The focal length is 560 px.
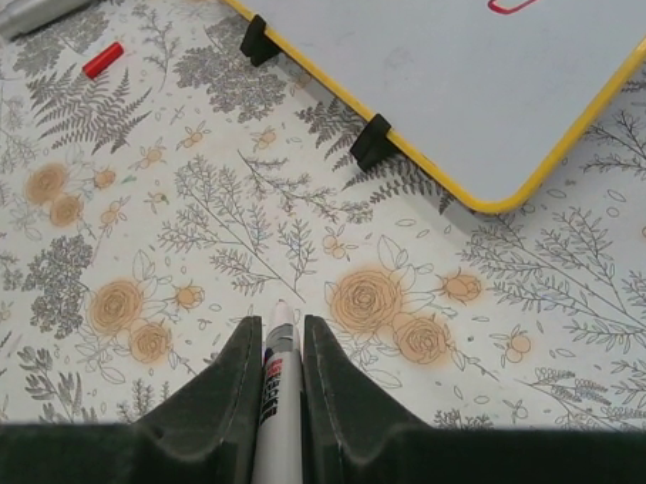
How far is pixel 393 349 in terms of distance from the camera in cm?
31.8

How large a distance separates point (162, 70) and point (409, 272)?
29.3 cm

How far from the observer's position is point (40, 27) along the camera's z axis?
56.4 cm

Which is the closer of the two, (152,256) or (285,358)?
(285,358)

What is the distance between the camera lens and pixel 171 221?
15.73 inches

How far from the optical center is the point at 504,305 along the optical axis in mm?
317

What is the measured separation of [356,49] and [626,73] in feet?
0.547

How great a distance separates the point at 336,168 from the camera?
389 millimetres

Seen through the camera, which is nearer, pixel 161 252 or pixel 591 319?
pixel 591 319

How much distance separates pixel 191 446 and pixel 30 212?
43.0cm

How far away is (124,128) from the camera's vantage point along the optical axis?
45.9cm

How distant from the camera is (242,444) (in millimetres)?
80

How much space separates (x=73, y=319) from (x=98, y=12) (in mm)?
338

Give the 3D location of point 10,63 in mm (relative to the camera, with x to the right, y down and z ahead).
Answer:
(-314, -180, 546)

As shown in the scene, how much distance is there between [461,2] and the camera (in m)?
0.331

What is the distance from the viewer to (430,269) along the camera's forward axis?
33.7 centimetres

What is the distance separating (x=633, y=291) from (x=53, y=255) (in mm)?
383

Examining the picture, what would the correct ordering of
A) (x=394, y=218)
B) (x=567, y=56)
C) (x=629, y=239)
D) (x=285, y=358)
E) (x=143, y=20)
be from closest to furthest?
(x=285, y=358) → (x=567, y=56) → (x=629, y=239) → (x=394, y=218) → (x=143, y=20)

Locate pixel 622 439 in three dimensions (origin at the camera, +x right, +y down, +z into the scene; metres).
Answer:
(0.018, 0.012, 0.035)

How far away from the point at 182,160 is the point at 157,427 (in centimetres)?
37.0

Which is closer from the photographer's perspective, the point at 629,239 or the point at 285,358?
the point at 285,358

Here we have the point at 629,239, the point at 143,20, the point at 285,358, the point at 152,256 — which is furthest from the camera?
the point at 143,20

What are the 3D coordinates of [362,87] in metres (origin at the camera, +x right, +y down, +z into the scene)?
(0.025, -0.101, 0.372)
